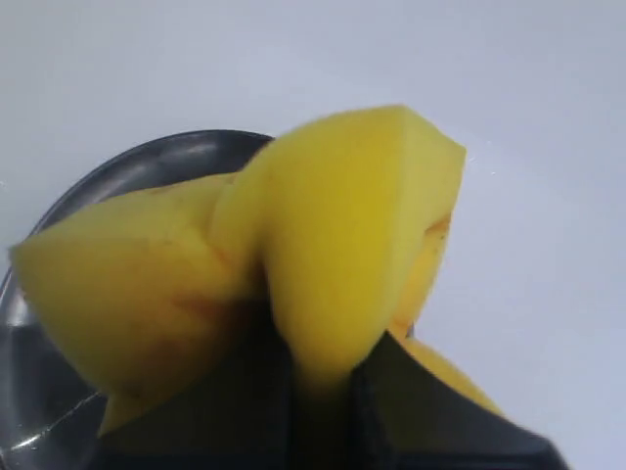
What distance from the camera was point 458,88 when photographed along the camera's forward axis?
0.33 metres

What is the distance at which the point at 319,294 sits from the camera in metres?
0.09

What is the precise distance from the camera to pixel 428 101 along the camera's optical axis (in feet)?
1.09

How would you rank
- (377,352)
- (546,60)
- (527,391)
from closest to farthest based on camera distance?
(377,352) → (527,391) → (546,60)

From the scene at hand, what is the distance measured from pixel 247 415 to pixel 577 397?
256mm

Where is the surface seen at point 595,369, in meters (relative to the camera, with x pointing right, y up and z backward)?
(0.154, -0.084, -0.265)

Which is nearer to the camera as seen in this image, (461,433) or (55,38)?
(461,433)

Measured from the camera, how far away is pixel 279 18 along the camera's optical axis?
371 mm

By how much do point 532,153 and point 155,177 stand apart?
247 mm

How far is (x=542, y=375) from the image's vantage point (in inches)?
10.52

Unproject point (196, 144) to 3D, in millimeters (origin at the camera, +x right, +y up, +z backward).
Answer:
(-78, 48, -327)

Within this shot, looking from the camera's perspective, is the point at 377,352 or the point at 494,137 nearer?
the point at 377,352

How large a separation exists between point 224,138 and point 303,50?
0.314ft

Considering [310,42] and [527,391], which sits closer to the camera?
[527,391]

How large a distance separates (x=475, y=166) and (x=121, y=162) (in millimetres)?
234

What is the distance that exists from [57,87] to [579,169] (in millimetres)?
380

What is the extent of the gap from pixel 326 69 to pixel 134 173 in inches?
6.06

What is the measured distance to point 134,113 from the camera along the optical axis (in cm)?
36.3

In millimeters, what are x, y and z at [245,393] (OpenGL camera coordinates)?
(-10, -27, -74)

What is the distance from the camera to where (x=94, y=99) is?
0.37 metres

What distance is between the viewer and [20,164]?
36.2cm

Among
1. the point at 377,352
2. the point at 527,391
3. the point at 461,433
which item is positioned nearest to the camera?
the point at 461,433

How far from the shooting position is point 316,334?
0.298 feet
